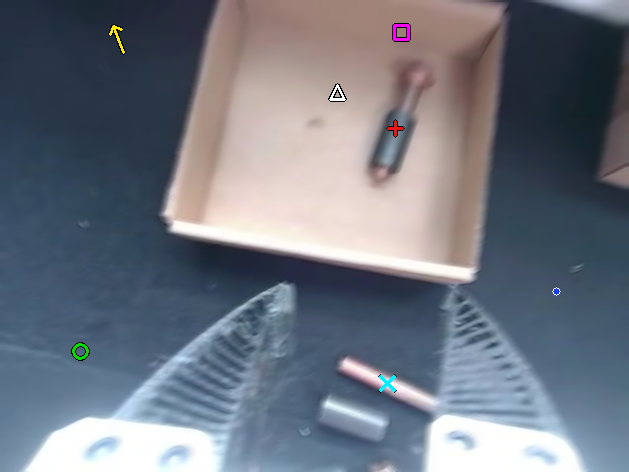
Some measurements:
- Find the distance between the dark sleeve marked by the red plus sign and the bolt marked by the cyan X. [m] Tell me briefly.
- Approximately 0.148 metres.
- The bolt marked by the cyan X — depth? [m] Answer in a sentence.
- It's roughly 0.250 metres from the lens.
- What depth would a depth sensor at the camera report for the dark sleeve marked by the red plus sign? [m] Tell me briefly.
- About 0.270 metres.
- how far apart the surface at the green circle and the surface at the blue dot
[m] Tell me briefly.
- About 0.280 metres, straight-line.
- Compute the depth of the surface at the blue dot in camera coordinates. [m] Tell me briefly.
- Maybe 0.265 metres.
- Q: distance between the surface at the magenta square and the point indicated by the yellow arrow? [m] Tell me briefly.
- Around 0.189 metres.
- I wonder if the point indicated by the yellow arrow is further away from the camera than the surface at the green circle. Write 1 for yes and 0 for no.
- 1
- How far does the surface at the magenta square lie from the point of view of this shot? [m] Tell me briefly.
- Somewhere near 0.282 metres.
